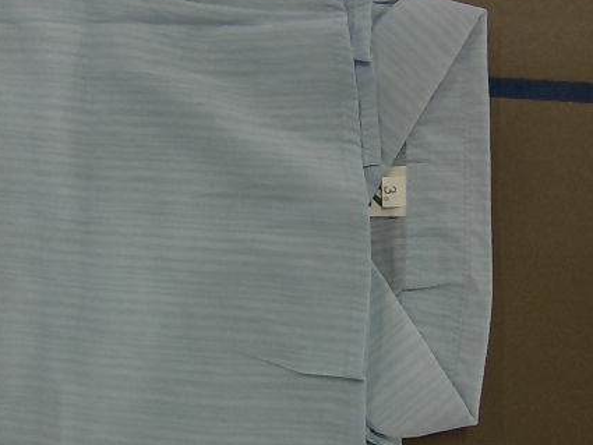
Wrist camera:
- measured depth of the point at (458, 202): 31.9 cm
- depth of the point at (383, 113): 32.6 cm
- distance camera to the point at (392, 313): 31.9 cm
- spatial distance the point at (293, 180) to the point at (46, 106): 13.9 cm
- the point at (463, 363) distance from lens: 31.2 cm
